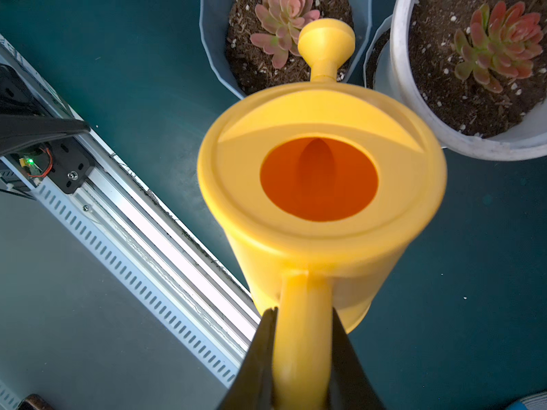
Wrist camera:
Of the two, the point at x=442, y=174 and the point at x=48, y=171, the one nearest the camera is the point at x=442, y=174.
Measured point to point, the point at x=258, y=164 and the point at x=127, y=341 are 48 cm apart.
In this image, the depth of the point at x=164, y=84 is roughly 33 cm.
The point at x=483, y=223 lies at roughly 30 cm from the camera.
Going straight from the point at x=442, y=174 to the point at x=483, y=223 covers 32 cm.
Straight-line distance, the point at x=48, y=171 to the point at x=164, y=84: 22 cm.
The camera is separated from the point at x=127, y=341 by 43 cm.
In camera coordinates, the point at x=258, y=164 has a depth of 8 cm.
